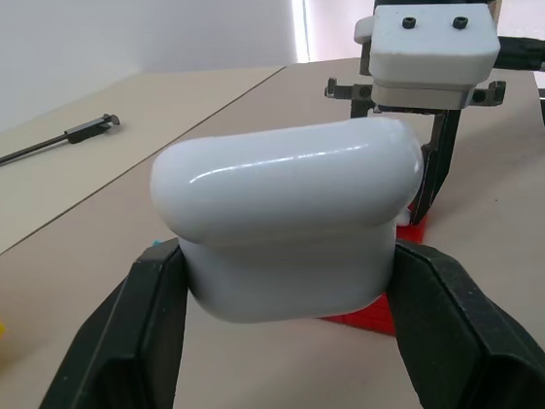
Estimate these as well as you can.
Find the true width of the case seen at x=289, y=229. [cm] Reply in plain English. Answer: 4 cm
